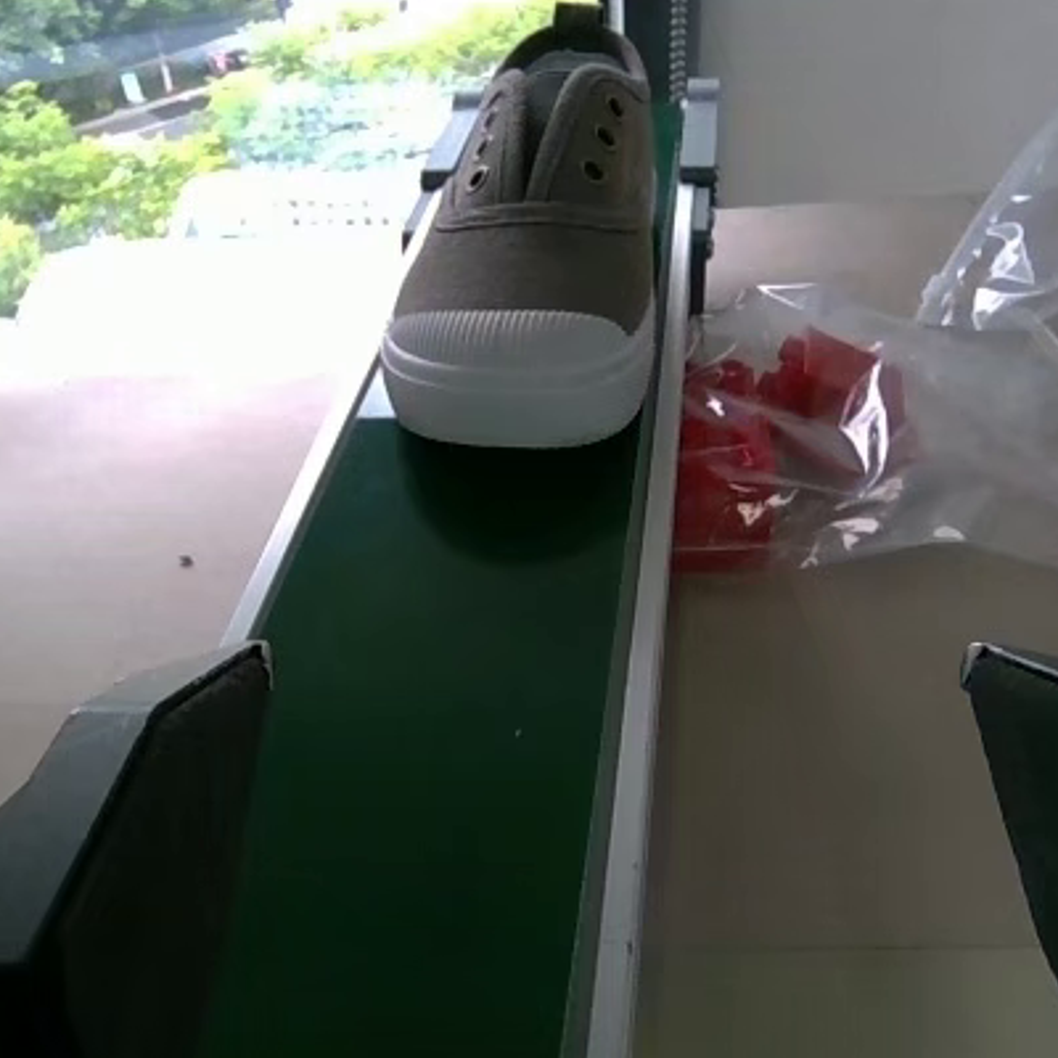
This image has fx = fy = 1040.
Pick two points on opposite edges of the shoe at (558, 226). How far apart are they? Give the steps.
Actual span ≈ 5.7 cm
Edge pixels: (432, 226), (651, 226)
Apparent span = 651 - 432 = 219 px
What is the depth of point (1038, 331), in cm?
37.5
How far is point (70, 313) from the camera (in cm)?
47.9
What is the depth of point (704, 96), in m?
0.43
